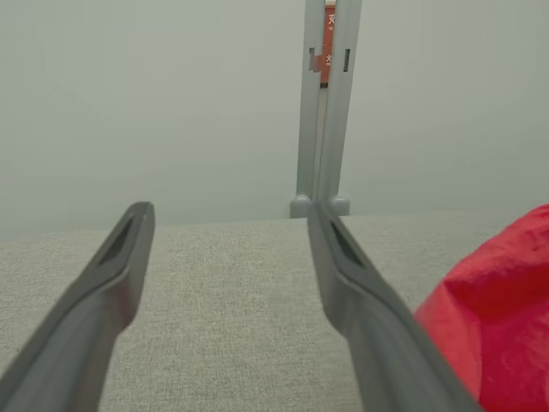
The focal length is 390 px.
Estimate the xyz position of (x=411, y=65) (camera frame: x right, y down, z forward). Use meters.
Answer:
(0.216, -0.225, 0.636)

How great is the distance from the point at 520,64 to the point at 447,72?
0.401ft

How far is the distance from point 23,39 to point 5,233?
0.360 meters

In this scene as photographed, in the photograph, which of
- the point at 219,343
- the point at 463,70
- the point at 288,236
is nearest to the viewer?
the point at 219,343

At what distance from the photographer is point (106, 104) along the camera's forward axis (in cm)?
58.5

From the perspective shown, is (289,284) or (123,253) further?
(289,284)

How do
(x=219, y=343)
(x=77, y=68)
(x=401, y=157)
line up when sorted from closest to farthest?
(x=219, y=343)
(x=77, y=68)
(x=401, y=157)

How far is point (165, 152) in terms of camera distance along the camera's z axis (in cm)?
64.2

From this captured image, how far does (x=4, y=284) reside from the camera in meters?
0.295

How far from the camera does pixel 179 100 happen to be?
0.606 metres

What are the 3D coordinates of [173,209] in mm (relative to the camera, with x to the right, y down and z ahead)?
(-188, 7, 697)

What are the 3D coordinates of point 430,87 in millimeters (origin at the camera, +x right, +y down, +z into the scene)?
(253, -195, 658)

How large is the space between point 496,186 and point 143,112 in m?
0.664

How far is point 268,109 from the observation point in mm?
641

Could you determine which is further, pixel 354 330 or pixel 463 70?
pixel 463 70

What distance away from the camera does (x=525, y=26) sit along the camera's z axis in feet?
2.084

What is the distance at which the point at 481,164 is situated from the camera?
74.7cm

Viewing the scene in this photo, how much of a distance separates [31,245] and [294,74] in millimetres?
459

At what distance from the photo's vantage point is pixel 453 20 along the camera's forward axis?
0.613m

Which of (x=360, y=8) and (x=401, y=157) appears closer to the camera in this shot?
(x=360, y=8)

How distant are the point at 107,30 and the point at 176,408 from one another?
53.6 cm

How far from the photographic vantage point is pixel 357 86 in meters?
0.639

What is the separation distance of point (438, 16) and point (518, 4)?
0.126 meters
